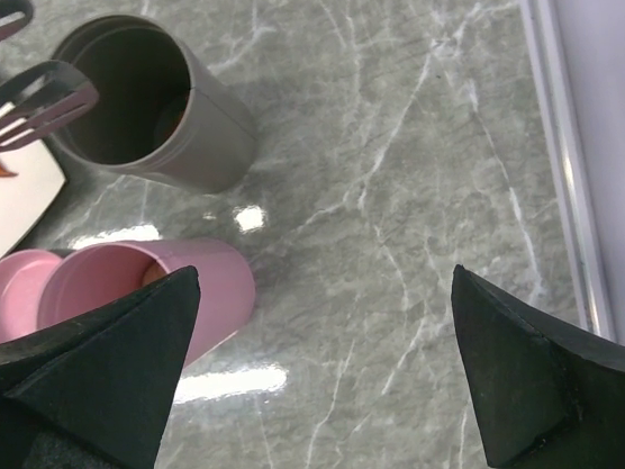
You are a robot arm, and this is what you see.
1. From where the camera sits, does point (576, 27) lie nearer than point (142, 165)? Answer in JSON.
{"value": false}
2. How much further from the lens than point (487, 445) is point (450, 87) in cm? Answer in JSON.
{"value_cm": 29.8}
3. Looking at this photo, what's the depth of point (397, 189) in cm? Answer in JSON.
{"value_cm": 41.7}
4. I need to know: is point (333, 396) over 92 centimetres from the camera? Answer in JSON.
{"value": false}
5. Is it more than 21 centimetres from the camera to point (345, 439)? Answer in JSON.
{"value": true}
6. dist point (333, 396) to point (397, 189) in cm? Answer in JSON.
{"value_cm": 20.7}
